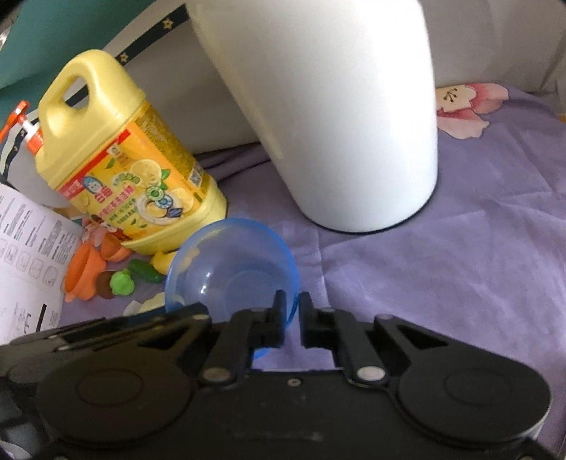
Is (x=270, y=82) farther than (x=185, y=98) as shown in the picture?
No

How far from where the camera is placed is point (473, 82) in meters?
0.214

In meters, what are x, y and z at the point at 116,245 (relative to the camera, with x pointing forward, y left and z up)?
(0.327, 0.261, -0.015)

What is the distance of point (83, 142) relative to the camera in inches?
5.99

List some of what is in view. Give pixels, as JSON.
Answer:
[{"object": "printed paper", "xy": [28, 254]}]

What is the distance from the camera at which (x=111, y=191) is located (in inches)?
7.81

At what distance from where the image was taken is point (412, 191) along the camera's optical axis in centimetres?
18.5

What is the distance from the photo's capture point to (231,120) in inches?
11.11

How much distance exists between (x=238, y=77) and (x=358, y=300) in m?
0.169

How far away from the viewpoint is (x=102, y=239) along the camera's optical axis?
35.5 centimetres

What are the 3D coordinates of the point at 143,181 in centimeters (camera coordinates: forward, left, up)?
(20.0, 13.0, 4.6)

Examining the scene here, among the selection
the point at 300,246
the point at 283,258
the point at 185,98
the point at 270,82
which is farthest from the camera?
the point at 185,98

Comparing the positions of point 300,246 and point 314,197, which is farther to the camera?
point 300,246

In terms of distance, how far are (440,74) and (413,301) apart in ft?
0.803

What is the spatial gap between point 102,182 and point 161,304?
13.7 cm

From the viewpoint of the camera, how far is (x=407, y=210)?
196mm

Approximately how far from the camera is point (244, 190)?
0.293 metres

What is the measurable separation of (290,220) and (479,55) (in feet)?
0.951
